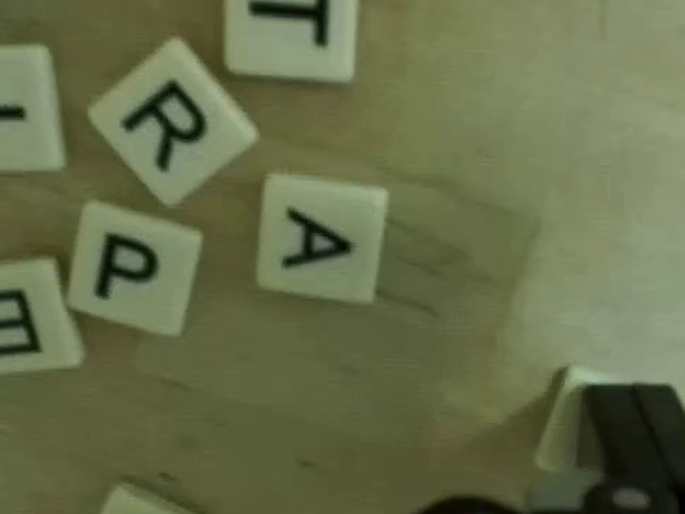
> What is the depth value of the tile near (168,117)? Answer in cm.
Maybe 15.5 cm.
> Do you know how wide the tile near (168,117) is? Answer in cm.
That'd be about 1.9 cm.
